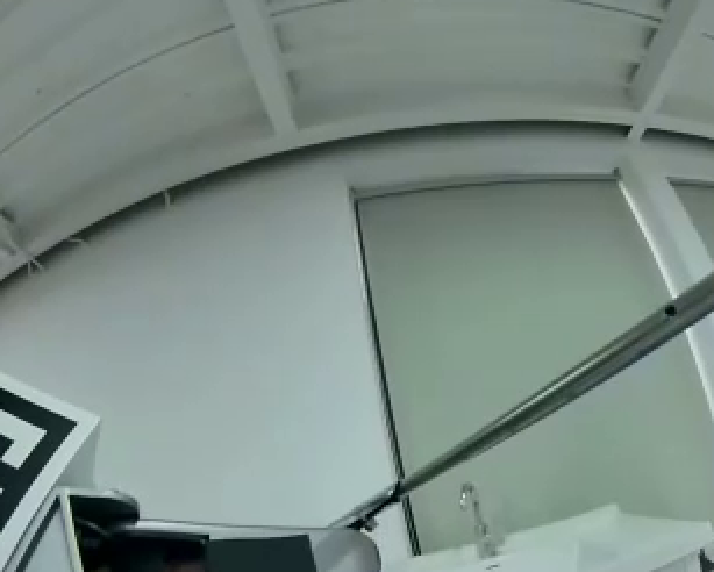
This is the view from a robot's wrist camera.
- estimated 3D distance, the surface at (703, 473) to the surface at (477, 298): 1.4 m
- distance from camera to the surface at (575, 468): 1.1 m
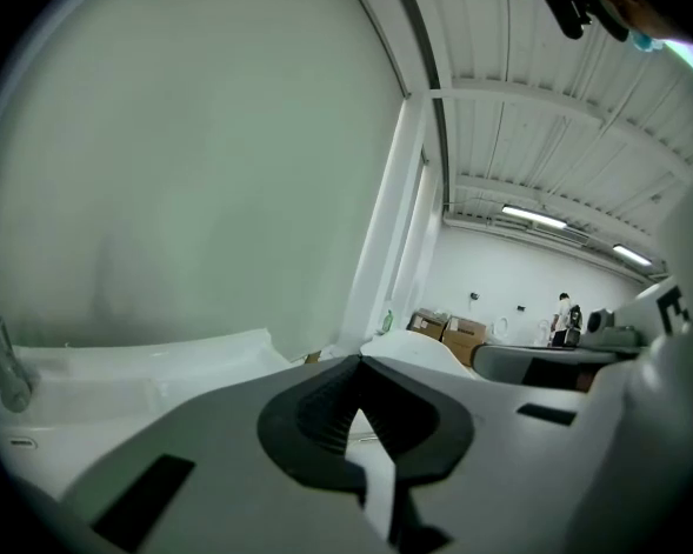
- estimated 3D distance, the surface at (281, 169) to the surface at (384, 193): 0.8 m
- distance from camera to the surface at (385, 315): 1.9 m
